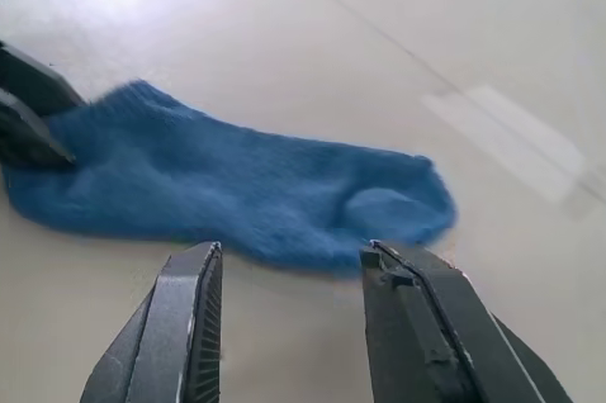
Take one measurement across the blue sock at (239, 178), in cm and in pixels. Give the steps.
True span ≈ 16.0 cm
Edge pixels: (72, 151), (455, 214)
Span in the image = √((455 − 72)² + (214 − 151)²) = 388 px
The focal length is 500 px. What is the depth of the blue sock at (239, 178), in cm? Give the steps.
Distance from the camera = focal length × true span ÷ span in the image = 500 × 16.0 ÷ 388 = 20.6 cm
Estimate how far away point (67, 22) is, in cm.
28.6
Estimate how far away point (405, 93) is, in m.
0.28
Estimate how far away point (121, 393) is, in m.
0.06
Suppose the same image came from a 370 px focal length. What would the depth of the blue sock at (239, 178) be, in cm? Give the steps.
Distance from the camera = focal length × true span ÷ span in the image = 370 × 16.0 ÷ 388 = 15.3 cm
